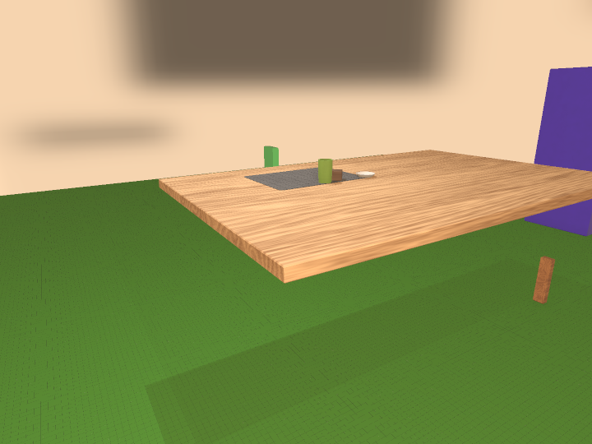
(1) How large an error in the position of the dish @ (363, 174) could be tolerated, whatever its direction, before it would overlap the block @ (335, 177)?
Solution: ~55 mm
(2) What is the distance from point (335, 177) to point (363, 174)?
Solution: ~124 mm
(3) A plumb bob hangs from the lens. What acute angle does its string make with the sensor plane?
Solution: ~18°
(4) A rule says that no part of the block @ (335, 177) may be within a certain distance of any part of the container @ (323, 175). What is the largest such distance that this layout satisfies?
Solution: ~10 mm
